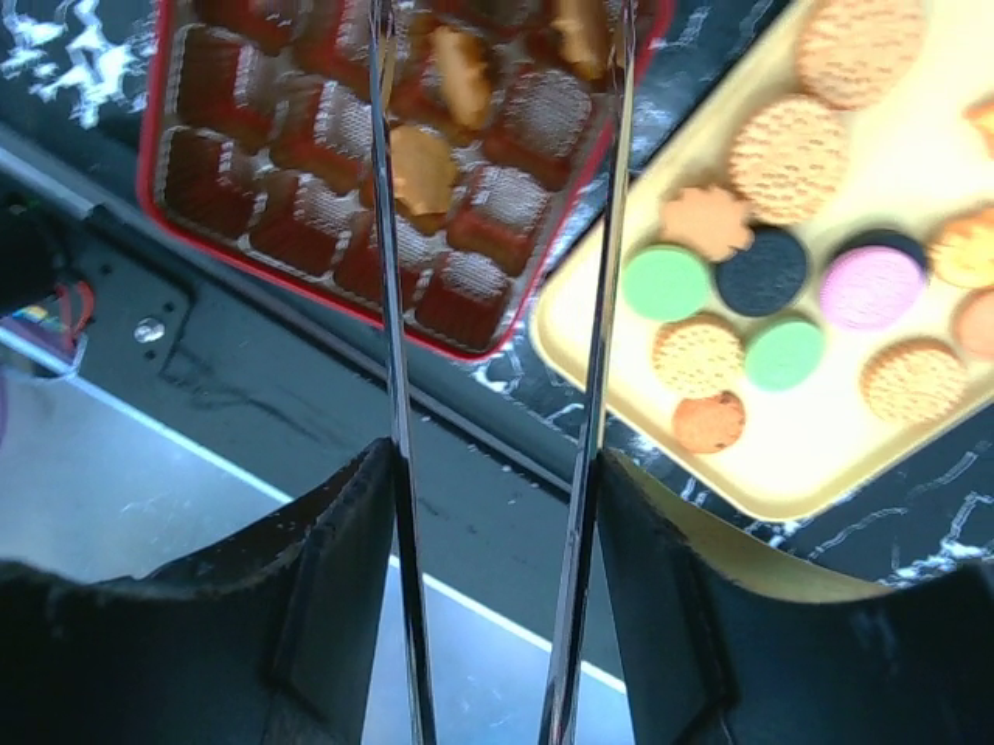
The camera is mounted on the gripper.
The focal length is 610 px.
- What is the camera-frame offset (left/right, up/down, forward/back) of the round green cookie at pixel (668, 280) relative to the yellow tray at pixel (813, 443)?
[a] right by 0.099 meters, down by 0.089 meters, back by 0.046 meters
[b] right by 0.099 meters, up by 0.089 meters, back by 0.046 meters
[c] left by 0.099 meters, down by 0.089 meters, back by 0.046 meters
[d] left by 0.099 meters, up by 0.089 meters, back by 0.046 meters
- [d] left by 0.099 meters, up by 0.089 meters, back by 0.046 meters
- Would the pink cookie at pixel (872, 286) require a move to the left to line up with the stationary gripper?
[a] Yes
[b] No
- [a] Yes
- With respect to the picture, does the pink cookie at pixel (872, 286) head down or up to reach the yellow tray at pixel (813, 443)?
[a] down
[b] up
- [a] down
